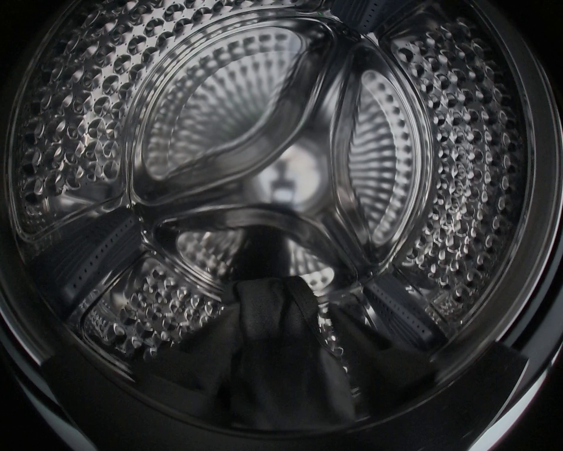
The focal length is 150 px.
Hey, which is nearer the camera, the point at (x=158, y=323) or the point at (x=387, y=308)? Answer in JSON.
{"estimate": "point at (x=158, y=323)"}
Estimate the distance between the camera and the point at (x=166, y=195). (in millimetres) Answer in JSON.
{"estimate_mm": 192}
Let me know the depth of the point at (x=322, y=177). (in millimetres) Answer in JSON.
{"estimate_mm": 178}
